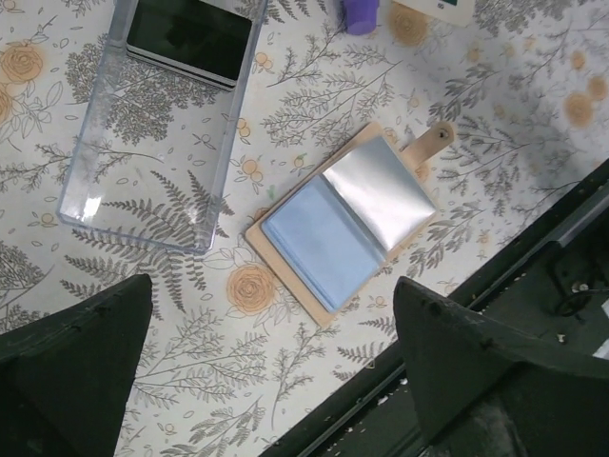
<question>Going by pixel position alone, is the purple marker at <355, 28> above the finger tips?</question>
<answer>Yes.</answer>
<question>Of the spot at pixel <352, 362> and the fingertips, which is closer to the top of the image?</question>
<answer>The fingertips are nearer the top of the image than the spot at pixel <352, 362>.</answer>
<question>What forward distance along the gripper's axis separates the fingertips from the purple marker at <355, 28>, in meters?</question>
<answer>0.289 m from the fingertips.</answer>
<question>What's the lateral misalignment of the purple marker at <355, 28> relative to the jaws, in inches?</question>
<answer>Looks like 2.9 in to the right.</answer>
